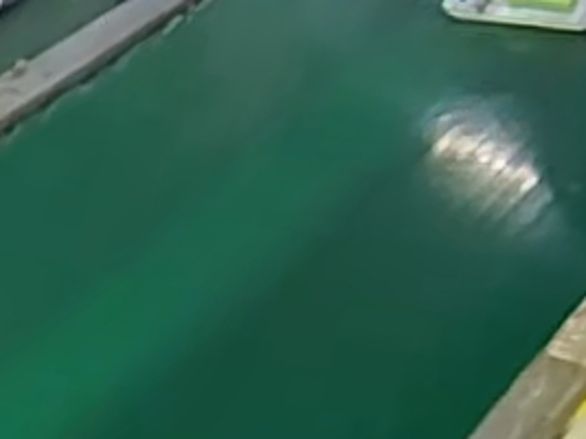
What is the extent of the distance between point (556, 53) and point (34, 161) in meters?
0.35

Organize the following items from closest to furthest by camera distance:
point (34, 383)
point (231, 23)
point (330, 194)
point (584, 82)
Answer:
point (34, 383)
point (330, 194)
point (584, 82)
point (231, 23)

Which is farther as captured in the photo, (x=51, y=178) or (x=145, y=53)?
(x=145, y=53)

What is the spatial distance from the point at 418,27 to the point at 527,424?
416mm

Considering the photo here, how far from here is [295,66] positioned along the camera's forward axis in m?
0.94

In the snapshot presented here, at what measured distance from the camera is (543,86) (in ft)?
2.93

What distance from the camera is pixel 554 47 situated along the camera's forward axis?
36.42 inches

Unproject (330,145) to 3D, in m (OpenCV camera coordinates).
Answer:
(0.023, -0.045, 0.851)

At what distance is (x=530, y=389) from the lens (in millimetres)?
641

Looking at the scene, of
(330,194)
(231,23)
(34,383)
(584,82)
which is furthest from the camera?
(231,23)

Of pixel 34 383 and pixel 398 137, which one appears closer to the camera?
pixel 34 383

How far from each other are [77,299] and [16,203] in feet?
0.35

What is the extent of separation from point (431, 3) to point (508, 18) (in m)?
0.07

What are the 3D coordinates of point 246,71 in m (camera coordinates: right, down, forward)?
(-0.031, -0.100, 0.940)

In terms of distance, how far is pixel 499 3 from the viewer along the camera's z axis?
0.95m

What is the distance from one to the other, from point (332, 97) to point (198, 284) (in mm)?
205

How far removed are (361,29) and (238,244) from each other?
25.8 cm

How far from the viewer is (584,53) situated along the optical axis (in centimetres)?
91.2

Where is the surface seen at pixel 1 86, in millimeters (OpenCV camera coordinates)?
(-198, -90, 936)

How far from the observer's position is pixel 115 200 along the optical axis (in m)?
0.82

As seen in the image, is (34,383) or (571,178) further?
(571,178)

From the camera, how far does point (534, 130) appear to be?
0.86m

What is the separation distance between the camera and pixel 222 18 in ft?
3.29
